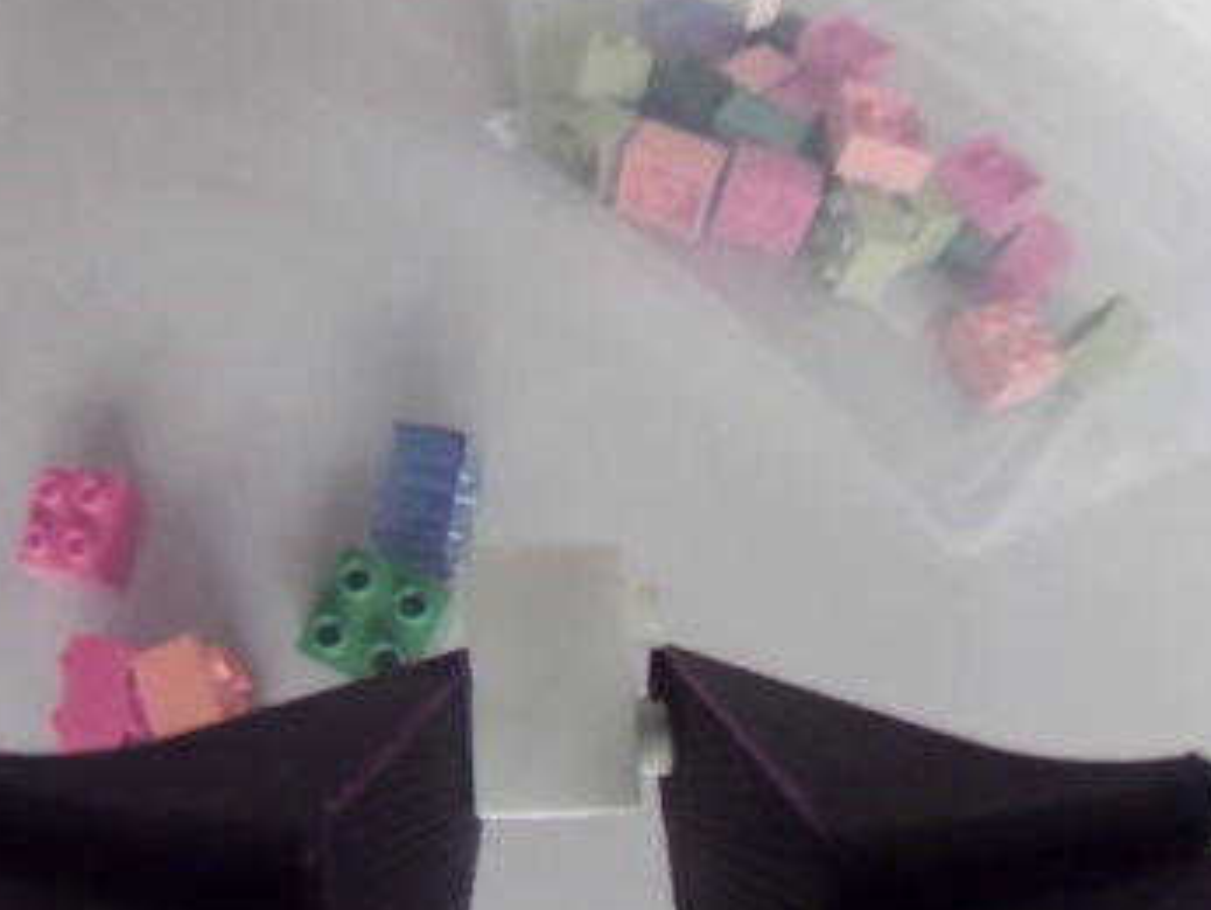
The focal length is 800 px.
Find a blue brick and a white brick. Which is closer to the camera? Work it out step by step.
Blue brick: at (432, 488), depth ~ 19.9 cm
White brick: at (551, 680), depth ~ 9.8 cm
Comparison: 9.8 < 19.9
Answer: white brick
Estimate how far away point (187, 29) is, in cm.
32.7
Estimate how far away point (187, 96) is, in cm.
30.3
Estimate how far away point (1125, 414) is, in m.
0.14
